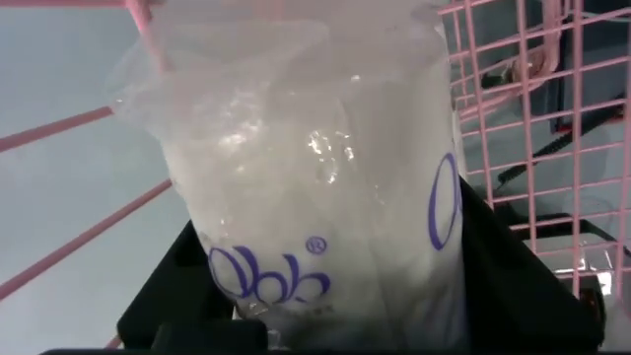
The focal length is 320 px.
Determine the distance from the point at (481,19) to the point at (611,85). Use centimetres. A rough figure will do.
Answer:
27 centimetres
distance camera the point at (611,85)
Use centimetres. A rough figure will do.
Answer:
61 centimetres
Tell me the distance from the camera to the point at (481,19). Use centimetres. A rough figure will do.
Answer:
63 centimetres
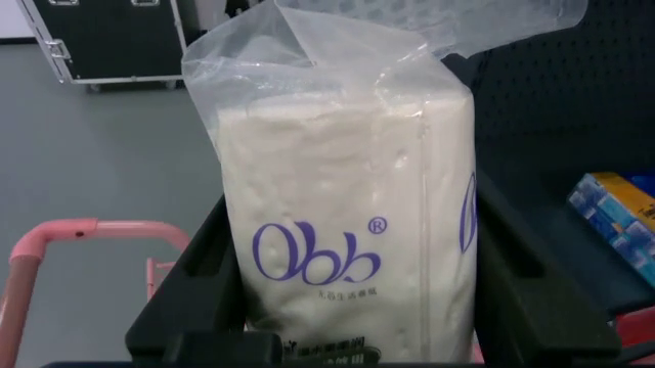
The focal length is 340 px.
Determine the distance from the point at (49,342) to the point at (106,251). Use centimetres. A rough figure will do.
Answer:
37 centimetres
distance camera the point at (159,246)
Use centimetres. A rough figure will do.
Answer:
143 centimetres
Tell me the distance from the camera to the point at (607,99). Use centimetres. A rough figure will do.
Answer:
57 centimetres
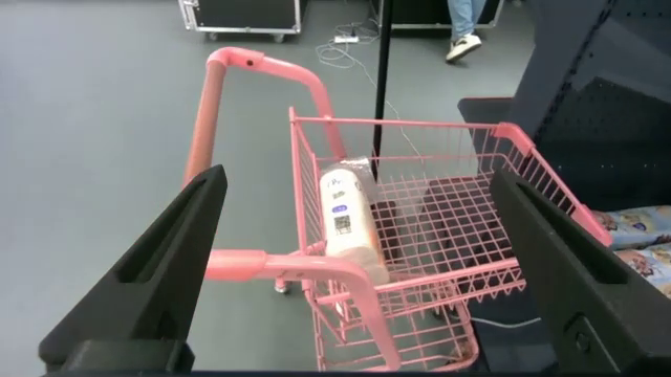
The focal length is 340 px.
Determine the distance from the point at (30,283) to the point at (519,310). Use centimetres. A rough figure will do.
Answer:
165 centimetres
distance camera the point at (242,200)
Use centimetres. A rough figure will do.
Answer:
151 centimetres
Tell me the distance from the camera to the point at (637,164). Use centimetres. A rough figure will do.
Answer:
79 centimetres
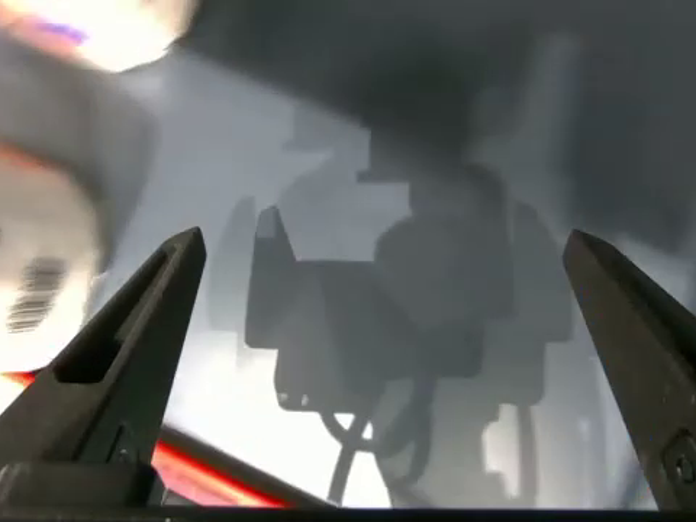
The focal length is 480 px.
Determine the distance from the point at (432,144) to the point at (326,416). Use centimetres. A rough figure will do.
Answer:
11 centimetres
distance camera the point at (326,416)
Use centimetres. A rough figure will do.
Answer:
18 centimetres
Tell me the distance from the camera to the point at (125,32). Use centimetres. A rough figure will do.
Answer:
18 centimetres
